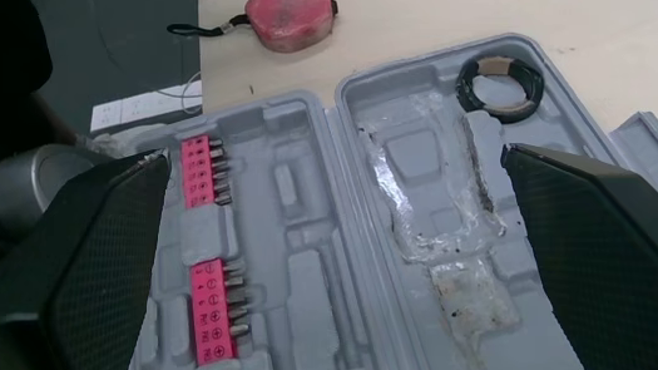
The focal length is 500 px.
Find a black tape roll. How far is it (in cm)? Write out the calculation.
Position in the image: (519, 70)
Endpoints: (459, 74), (541, 100)
Span in the image = sqrt((541 - 459)^2 + (100 - 74)^2) = 86 px
Real span: about 4.5 cm
Distance = focal length * real span / span in the image = 500 * 4.5 / 86 = 26.2 cm
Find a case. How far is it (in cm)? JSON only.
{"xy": [371, 225], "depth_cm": 23.8}
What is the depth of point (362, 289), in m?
0.22
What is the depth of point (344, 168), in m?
0.26
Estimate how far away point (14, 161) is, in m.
0.39
